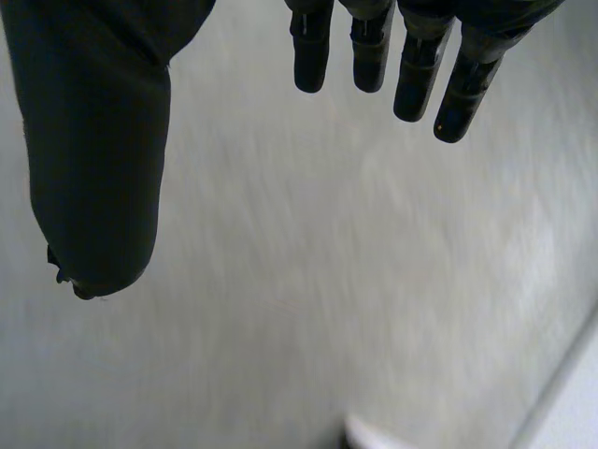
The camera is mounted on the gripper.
(1) I need to know: is pixel (x=463, y=220) nearer the camera than pixel (x=194, y=292) is?
(A) No
(B) Yes
Solution: A
(2) Can you tell how far pixel (x=207, y=58) is from the camera?
(A) 64 cm
(B) 45 cm
Solution: A
(3) please estimate depth for pixel (x=494, y=233)
(A) 61 cm
(B) 213 cm
(C) 398 cm
(D) 114 cm
Solution: D
(4) Give the range difference of pixel (x=489, y=243) relative to pixel (x=377, y=108).
(A) 30 cm
(B) 15 cm
Solution: A
